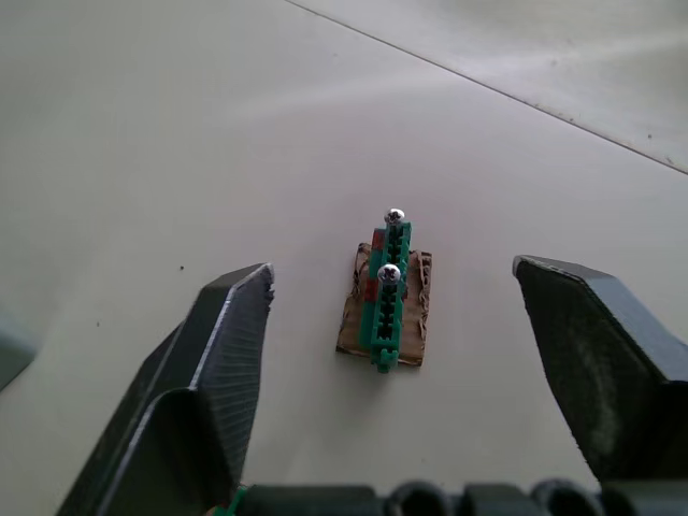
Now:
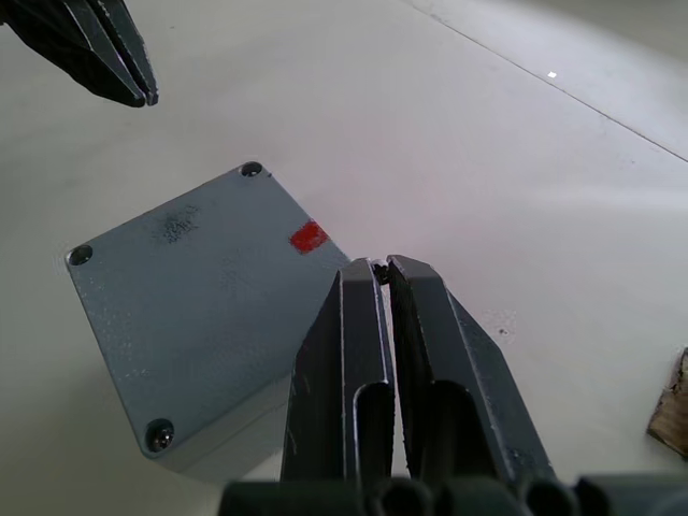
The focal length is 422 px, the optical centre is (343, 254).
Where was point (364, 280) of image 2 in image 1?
on the gripper
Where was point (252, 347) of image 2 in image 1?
out of view
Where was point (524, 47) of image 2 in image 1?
out of view
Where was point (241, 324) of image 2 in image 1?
out of view
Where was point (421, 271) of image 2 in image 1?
on the gripper
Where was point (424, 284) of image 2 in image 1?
on the gripper
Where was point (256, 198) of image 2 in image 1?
out of view
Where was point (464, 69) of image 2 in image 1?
out of view
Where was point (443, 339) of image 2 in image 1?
on the gripper
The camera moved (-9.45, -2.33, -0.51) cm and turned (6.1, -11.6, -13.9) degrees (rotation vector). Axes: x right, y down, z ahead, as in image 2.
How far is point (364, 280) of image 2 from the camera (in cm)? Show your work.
Match in image 1: it moves with the camera, so can't triangulate
Depth by eye ≈ 8.4 cm
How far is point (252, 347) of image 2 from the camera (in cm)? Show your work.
Match in image 1: out of view, so can't triangulate
Depth by eye ≈ 10.8 cm
